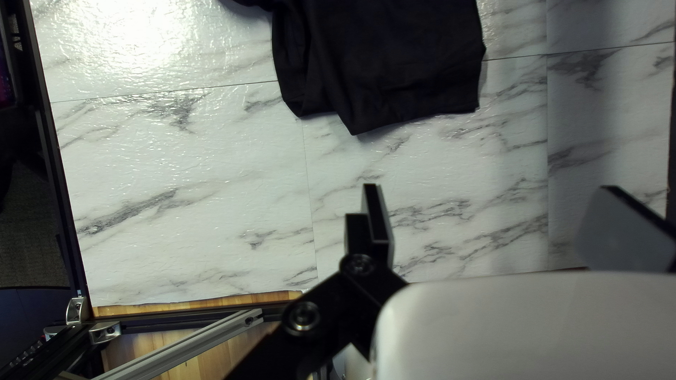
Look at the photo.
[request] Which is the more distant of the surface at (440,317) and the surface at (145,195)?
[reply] the surface at (145,195)
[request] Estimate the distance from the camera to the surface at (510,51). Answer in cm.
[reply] ~45.1 cm
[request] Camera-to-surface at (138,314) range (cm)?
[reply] ~49.9 cm
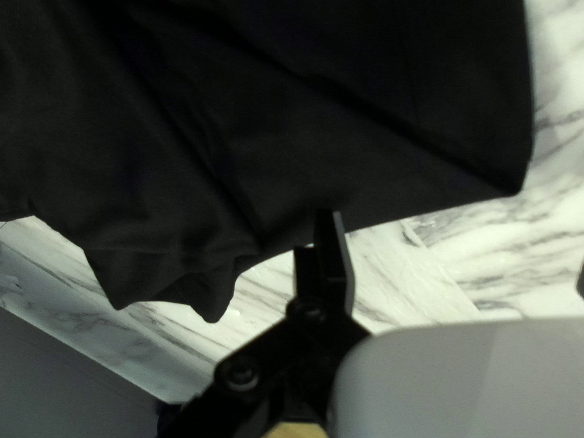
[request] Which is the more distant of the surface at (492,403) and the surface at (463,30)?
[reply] the surface at (463,30)
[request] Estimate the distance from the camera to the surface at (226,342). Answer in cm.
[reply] ~37.8 cm
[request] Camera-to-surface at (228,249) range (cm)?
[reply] ~22.5 cm
